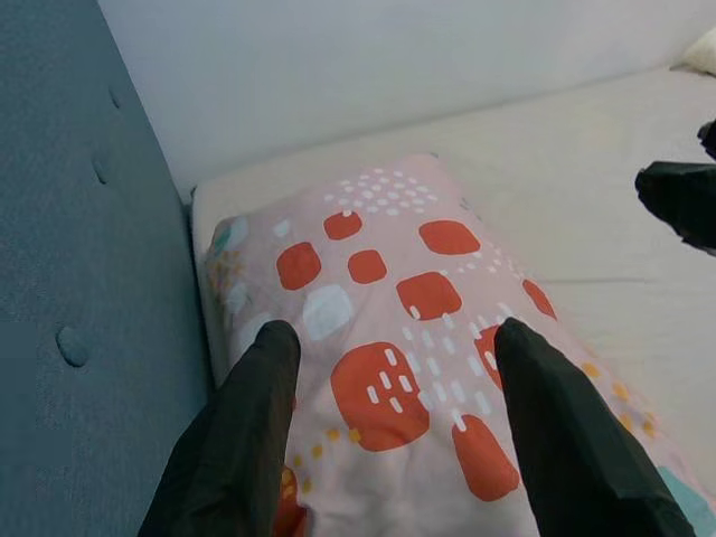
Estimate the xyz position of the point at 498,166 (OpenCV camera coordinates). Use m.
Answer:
(0.249, -0.181, 0.819)

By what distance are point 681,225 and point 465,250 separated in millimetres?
240

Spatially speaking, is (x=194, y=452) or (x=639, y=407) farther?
(x=639, y=407)

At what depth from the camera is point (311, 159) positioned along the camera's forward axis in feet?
2.86

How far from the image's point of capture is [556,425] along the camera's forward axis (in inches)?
2.95

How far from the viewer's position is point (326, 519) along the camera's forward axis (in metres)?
0.28

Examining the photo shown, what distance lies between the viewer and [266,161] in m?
0.88

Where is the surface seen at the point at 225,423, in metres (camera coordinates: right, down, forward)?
(-0.021, 0.024, 0.070)

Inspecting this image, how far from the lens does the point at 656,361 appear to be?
19.58 inches

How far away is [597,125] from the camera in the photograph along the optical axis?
2.972ft

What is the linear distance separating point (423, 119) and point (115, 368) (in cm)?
83.5

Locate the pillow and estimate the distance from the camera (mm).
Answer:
(393, 281), 415 mm

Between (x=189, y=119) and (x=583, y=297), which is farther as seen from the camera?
(x=189, y=119)

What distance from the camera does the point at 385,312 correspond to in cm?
38.7

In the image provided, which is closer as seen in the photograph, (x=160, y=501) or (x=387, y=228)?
(x=160, y=501)

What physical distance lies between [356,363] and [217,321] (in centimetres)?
24.5

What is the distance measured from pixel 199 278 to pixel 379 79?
0.52m

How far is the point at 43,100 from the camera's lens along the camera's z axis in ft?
0.92
